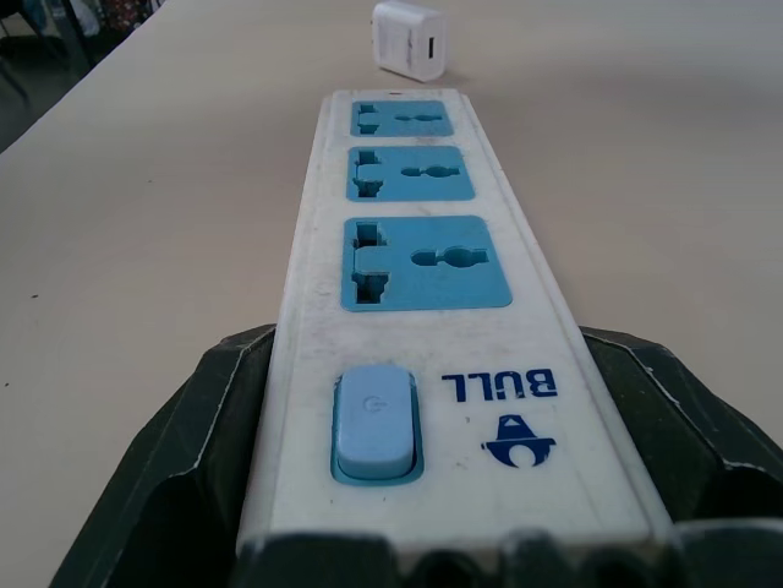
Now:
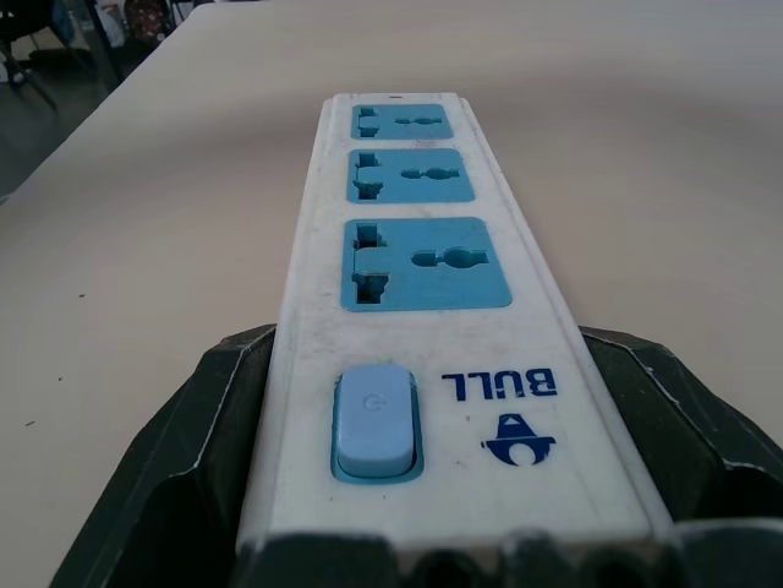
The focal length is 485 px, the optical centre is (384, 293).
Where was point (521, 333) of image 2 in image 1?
moved
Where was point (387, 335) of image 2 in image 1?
moved
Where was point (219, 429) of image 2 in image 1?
on the gripper
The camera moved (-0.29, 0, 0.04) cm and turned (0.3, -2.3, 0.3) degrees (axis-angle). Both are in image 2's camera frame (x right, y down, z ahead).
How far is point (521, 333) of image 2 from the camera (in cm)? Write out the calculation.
In image 1: it moved, so can't triangulate
Depth by eye ≈ 8.3 cm
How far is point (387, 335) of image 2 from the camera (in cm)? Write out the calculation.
In image 1: it moved, so can't triangulate
Depth by eye ≈ 8.3 cm
